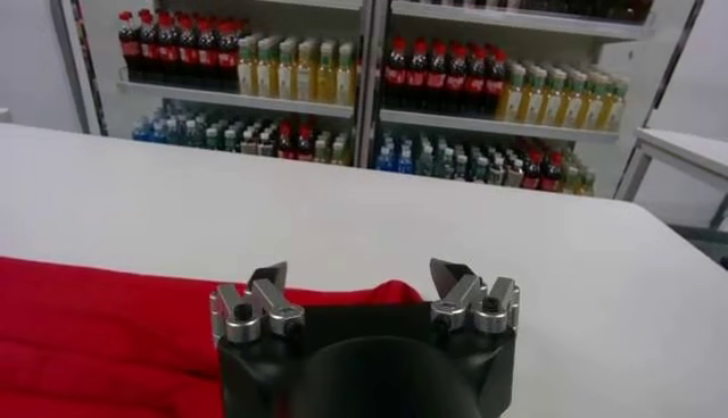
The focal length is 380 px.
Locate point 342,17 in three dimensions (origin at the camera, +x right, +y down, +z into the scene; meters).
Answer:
(-0.104, -0.811, 1.554)

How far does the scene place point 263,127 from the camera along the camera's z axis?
1570mm

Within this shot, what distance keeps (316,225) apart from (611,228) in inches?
16.40

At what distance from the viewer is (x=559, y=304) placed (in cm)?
37.5

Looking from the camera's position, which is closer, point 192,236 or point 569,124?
point 192,236

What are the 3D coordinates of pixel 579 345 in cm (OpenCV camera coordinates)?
(18.5, 11.6, 32.7)

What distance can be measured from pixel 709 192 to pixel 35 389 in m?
2.85

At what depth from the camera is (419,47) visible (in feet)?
4.36

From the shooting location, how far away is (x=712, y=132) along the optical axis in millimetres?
1946

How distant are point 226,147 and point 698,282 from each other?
1.45m

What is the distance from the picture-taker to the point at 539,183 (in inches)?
57.98

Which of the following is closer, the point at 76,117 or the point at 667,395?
the point at 667,395

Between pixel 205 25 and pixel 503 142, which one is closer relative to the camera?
pixel 205 25

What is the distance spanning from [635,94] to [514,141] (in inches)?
17.48

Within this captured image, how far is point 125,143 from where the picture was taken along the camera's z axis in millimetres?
639

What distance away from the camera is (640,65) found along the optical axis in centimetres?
130.2

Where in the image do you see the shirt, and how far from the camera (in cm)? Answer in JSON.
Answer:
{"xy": [114, 328], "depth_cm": 29.3}

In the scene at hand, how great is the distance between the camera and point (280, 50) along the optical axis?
1396 millimetres
